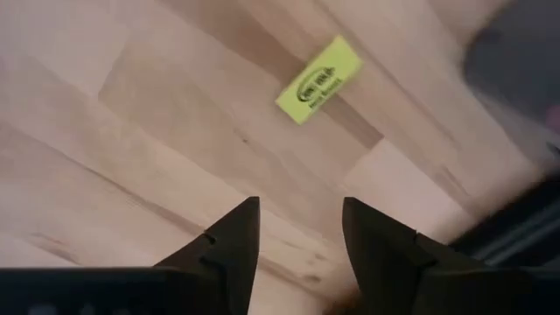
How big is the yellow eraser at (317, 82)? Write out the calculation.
Real size ≈ 5.1 cm
Edge pixels: (287, 113), (351, 49)
Size in the image = √((351 − 287)² + (113 − 49)²) = 91 px
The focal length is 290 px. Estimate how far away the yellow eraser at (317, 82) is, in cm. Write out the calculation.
Distance from the camera = focal length × real size / size in the image = 290 × 5.1 / 91 = 16.3 cm
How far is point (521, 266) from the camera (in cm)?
22.5
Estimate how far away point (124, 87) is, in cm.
16.4
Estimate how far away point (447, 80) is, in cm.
16.8
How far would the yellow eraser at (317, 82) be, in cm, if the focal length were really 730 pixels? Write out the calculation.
Distance from the camera = focal length × real size / size in the image = 730 × 5.1 / 91 = 40.9 cm
